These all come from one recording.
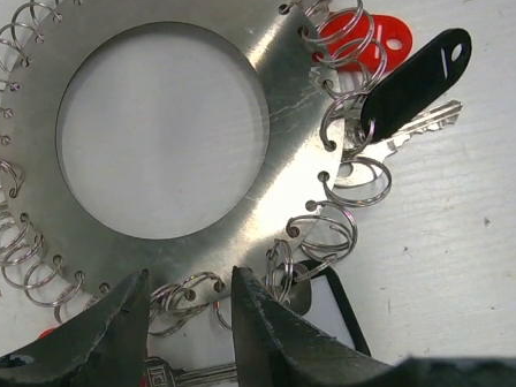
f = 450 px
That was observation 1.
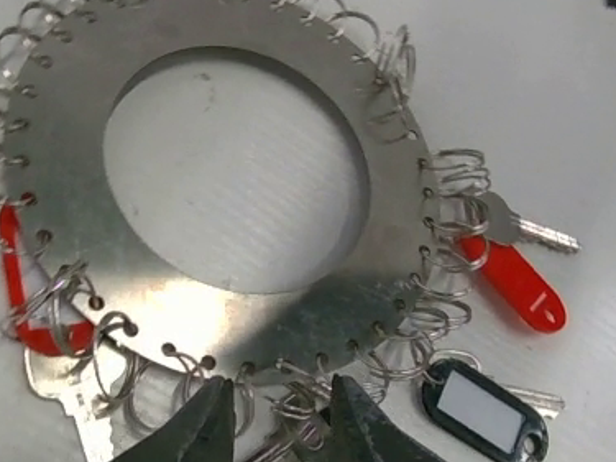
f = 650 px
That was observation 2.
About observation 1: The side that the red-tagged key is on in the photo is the right.
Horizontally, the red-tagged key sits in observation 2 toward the right.
